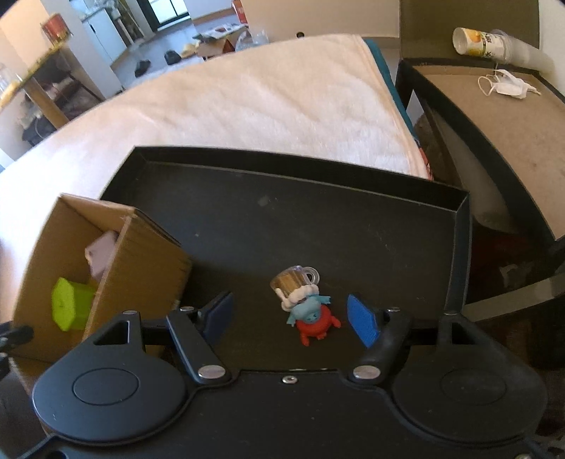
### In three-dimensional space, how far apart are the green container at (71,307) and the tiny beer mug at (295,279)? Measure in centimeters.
About 23.4cm

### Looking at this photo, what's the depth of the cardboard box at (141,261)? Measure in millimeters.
About 175mm

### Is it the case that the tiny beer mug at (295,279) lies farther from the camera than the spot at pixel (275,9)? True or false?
False

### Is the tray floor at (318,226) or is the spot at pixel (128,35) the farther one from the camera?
The spot at pixel (128,35)

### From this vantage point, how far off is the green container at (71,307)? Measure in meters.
About 0.193m

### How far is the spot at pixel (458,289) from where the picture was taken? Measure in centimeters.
About 17.5cm

